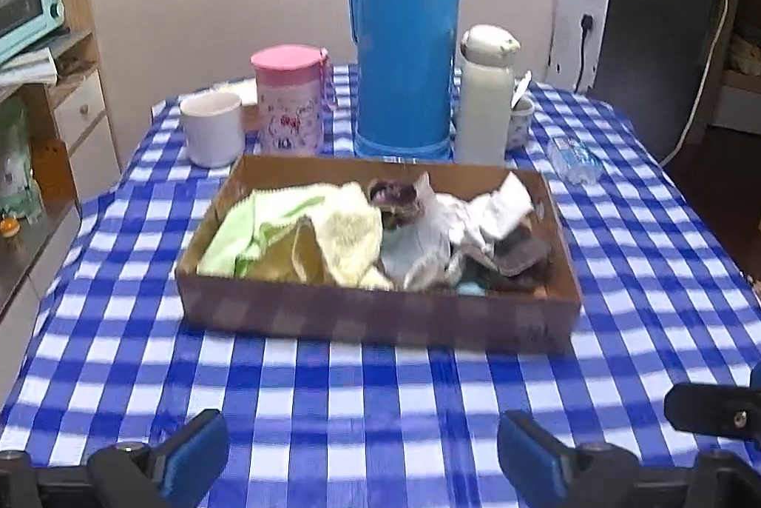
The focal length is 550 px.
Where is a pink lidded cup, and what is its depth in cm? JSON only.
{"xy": [291, 101], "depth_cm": 66.0}
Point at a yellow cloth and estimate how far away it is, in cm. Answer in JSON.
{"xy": [353, 238], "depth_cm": 49.1}
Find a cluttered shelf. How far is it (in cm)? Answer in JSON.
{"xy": [9, 89], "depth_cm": 90.1}
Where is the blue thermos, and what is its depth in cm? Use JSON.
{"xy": [405, 23], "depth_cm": 58.8}
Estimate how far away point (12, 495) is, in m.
0.07
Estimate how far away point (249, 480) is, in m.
0.37
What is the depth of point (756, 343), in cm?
47.0
